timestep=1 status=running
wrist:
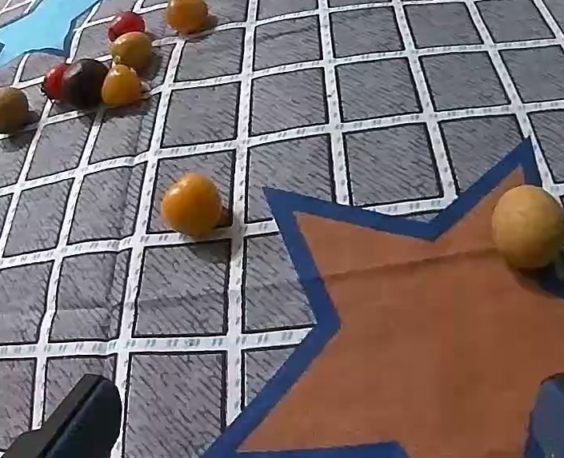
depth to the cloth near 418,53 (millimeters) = 215
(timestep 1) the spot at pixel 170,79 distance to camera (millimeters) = 237
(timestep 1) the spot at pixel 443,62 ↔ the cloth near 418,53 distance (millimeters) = 13
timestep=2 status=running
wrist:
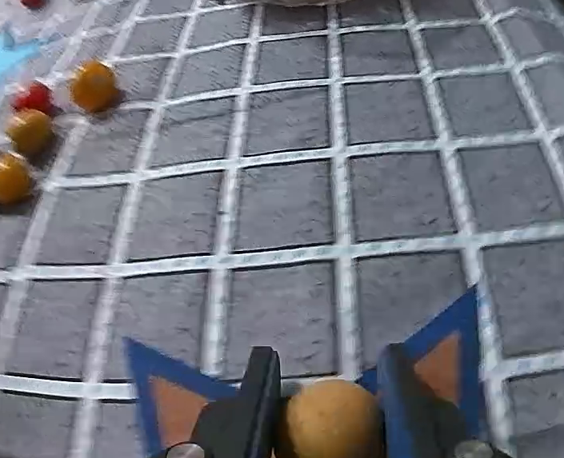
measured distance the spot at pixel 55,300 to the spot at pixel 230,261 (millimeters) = 66
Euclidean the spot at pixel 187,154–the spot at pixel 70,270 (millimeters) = 64
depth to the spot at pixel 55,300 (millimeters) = 160
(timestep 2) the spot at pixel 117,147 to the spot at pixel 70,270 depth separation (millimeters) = 35
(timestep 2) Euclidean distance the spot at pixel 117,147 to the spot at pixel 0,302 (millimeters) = 81
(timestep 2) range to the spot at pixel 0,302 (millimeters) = 164
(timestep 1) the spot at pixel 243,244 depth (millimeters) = 179
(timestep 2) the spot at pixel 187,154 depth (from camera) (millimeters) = 192
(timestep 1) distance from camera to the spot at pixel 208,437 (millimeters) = 143
